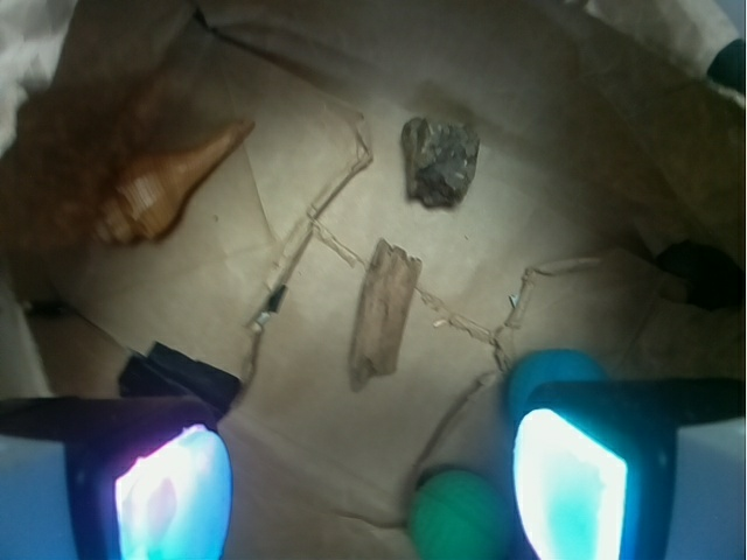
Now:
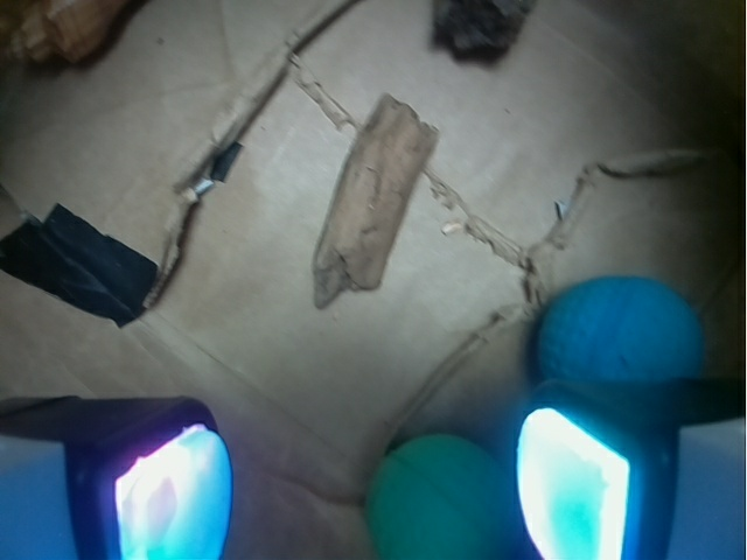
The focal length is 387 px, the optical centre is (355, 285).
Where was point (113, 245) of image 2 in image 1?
[203, 367]
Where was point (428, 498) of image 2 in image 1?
[449, 515]
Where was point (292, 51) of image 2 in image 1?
[313, 219]
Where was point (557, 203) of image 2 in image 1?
[510, 297]
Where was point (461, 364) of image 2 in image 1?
[460, 417]
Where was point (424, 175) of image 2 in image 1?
[416, 290]
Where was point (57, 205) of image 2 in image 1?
[156, 343]
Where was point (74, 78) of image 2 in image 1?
[152, 248]
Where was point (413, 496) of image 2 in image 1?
[439, 515]
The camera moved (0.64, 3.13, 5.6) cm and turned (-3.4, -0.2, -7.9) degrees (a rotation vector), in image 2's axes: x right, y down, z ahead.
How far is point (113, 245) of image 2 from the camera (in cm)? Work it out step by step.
In image 1: (203, 367)
Lens distortion: small
With the camera's turn undone = (203, 367) rotated by (3.4, 0.2, 7.9) degrees = (198, 322)
Shift in x = 198 - 113 = 85 px
Pixels from centre = 198 - 355 = -157 px
Depth = (focal length × move right - pixels from centre × move ahead) / shift = (387 × 0.64 - (-157) × 5.6) / 85 = (247.68 - (-879.2)) / 85 = 1126.88 / 85 = 13.3 cm
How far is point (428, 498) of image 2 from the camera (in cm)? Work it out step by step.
In image 1: (449, 515)
Lens distortion: too large to triangulate
Depth ≈ 9.1 cm
